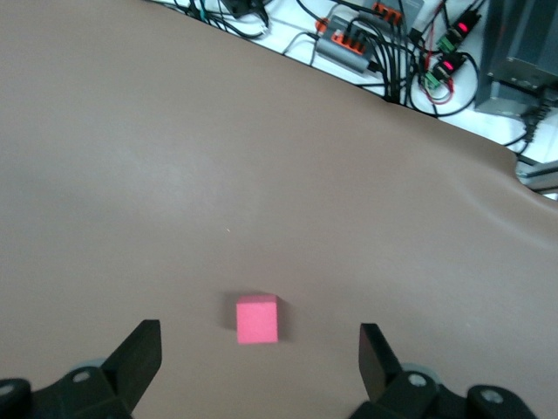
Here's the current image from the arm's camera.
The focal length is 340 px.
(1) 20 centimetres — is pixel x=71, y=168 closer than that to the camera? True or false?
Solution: false
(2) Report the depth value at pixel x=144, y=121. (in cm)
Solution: ~57.9 centimetres
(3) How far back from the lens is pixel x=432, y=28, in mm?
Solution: ~589 millimetres
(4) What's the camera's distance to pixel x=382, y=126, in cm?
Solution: ~58.0 centimetres
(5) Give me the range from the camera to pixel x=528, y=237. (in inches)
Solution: ~22.4 inches
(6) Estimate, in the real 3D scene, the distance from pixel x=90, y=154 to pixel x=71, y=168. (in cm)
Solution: ~4.0 centimetres
